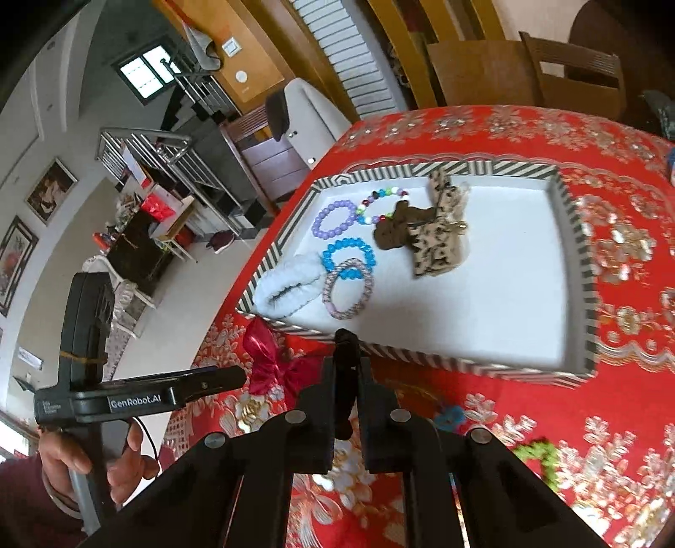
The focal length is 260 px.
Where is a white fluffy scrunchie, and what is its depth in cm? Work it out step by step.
Position in the image: (289, 286)
Endpoints: (255, 307), (322, 265)
Apparent span = sqrt((322 - 255)^2 + (307 - 265)^2) = 79 px
True span: about 8.0 cm
Distance from the camera = focal length * true span / apparent span = 260 * 8.0 / 79 = 26.3 cm
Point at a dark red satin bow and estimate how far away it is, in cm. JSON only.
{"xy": [301, 372], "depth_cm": 20.5}
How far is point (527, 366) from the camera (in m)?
0.150
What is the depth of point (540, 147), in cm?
25.3
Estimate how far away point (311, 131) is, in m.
0.748
